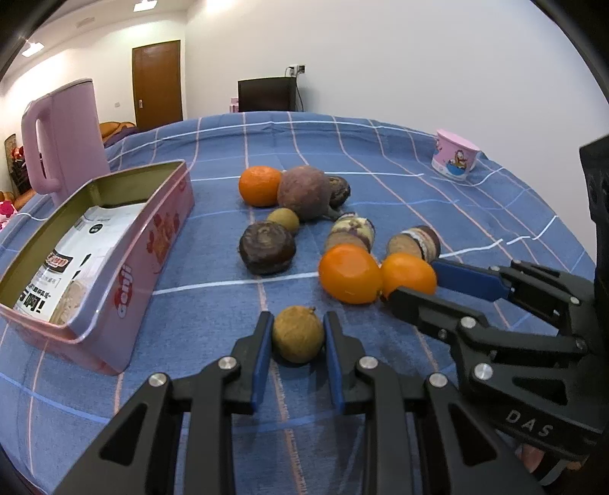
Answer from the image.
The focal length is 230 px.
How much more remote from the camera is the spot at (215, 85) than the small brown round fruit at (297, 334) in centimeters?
212.9 cm.

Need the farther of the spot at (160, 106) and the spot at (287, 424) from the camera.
Probably the spot at (160, 106).

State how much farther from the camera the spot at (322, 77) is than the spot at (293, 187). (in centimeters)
Looks like 104.4 cm.

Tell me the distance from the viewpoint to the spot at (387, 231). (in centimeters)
It's 20.4 cm away.

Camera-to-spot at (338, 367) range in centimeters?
7.8 cm.

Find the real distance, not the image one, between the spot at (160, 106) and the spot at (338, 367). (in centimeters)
Best guess: 459.1 cm.

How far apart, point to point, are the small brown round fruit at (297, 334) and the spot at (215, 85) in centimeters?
Straight line: 330.1 cm.

